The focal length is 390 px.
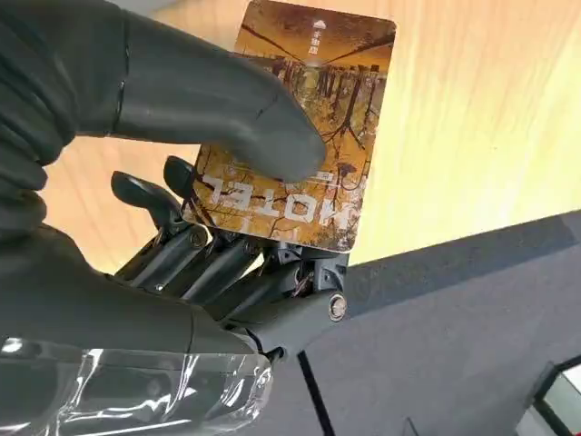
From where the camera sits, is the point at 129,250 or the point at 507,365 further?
the point at 507,365

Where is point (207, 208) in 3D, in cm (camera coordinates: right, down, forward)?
(-2.5, -0.3, 12.1)

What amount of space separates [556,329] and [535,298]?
1.823 ft

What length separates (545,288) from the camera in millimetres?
1999

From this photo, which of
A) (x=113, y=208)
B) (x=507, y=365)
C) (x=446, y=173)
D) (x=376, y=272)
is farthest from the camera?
(x=507, y=365)

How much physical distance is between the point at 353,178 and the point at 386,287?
1.562 metres

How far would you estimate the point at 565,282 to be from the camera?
202.5 centimetres

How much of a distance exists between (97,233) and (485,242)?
1683 mm

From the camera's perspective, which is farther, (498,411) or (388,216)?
(498,411)

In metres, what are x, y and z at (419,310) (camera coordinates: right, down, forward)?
(0.596, 0.424, 1.773)

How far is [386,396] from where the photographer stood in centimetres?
217.5

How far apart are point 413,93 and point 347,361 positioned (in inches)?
70.51

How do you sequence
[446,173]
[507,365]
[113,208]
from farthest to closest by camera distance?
1. [507,365]
2. [446,173]
3. [113,208]

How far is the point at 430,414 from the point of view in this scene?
2.533 m

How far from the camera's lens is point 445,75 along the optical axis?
0.227m

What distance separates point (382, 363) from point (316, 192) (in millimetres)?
2021

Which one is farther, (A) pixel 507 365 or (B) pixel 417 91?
(A) pixel 507 365

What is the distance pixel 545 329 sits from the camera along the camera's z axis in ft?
7.562

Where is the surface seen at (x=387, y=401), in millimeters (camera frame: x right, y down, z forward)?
(557, 1057, 2216)

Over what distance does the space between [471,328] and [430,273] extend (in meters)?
0.630

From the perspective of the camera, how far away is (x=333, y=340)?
171.0 centimetres

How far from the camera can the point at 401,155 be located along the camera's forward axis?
0.251 m

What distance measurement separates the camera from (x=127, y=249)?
9.00 inches
